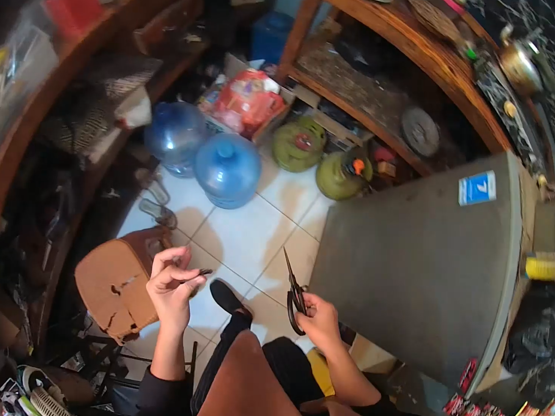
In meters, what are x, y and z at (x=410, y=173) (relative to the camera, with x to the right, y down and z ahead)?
(0.904, -0.239, 1.395)

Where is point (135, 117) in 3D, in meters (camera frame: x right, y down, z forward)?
(-0.491, -0.322, 0.662)

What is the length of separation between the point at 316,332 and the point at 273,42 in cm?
149.7

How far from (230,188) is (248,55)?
35.52 inches

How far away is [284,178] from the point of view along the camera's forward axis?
1320mm

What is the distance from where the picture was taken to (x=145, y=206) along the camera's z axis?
1098mm

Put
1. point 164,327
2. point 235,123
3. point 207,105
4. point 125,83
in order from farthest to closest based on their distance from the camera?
point 207,105, point 235,123, point 125,83, point 164,327

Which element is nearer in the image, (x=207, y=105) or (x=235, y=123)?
(x=235, y=123)

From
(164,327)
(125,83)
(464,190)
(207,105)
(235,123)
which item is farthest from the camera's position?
(207,105)

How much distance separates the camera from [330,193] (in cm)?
119.3

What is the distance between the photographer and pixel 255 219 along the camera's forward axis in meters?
1.522

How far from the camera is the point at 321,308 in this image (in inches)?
14.69

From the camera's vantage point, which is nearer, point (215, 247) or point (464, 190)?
point (464, 190)

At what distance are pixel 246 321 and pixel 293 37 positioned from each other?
1245 millimetres

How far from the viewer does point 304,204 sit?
1.305m

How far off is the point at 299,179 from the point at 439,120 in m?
0.853

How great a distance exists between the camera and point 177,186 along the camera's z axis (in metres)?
2.278

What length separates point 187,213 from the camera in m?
1.169

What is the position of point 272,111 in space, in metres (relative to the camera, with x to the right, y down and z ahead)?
(-0.022, -0.452, 1.028)

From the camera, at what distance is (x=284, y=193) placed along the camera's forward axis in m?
1.299

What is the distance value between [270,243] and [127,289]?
0.814 meters

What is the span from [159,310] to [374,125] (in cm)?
96.3
